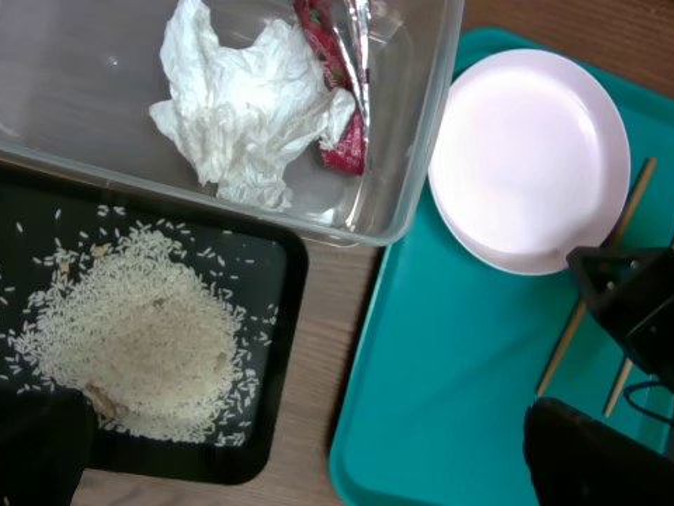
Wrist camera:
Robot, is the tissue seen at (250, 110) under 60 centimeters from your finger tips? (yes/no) Yes.
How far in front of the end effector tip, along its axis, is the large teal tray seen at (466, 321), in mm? About 255 millimeters.
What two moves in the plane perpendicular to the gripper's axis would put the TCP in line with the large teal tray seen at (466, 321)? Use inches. 5.3 inches to the right and 5.9 inches down.
